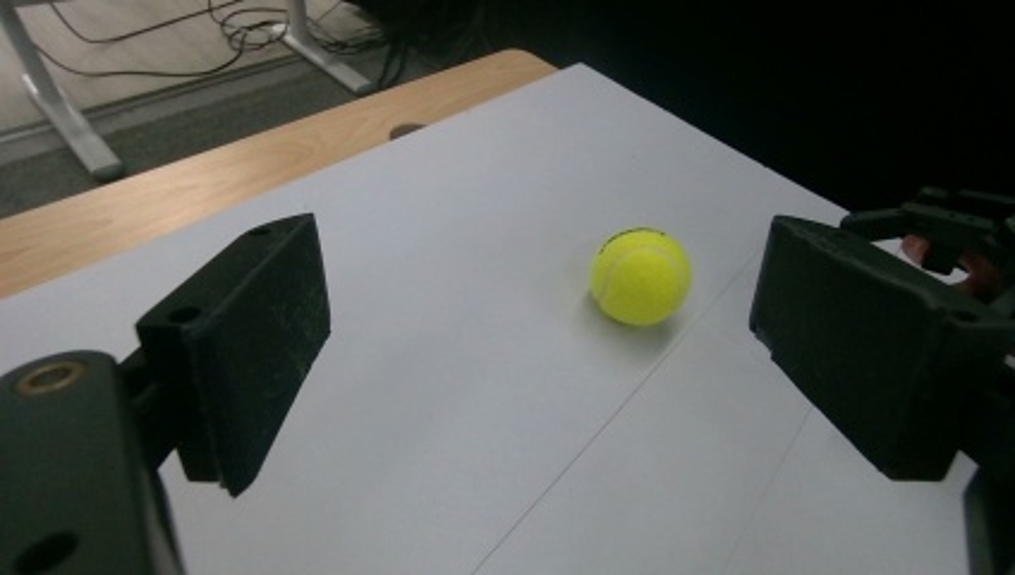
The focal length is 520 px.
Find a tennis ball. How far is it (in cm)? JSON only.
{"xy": [640, 262], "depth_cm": 32.7}
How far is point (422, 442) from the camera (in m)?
0.286
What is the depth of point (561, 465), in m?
0.290
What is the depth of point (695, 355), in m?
0.362
